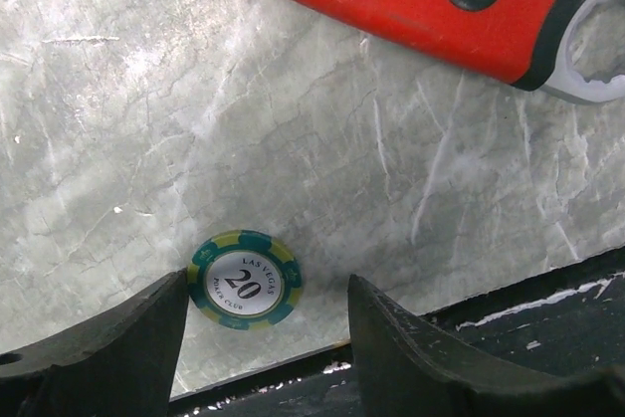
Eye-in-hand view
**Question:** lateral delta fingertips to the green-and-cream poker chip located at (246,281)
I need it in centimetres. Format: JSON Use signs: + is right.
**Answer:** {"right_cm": -0.7}

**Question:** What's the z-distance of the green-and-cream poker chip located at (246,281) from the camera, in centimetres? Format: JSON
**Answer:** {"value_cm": 15.1}

